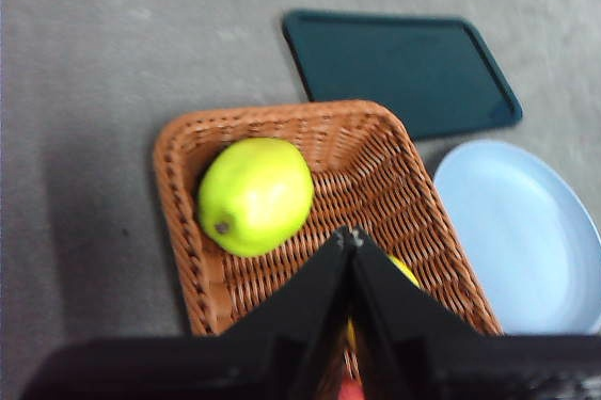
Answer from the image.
[request] can u tell if the basket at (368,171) is left or right of gripper
[reply] right
[request] Please tell me the depth of the basket as seen from the camera. Measure in inches. Just the number.
[reply] 16
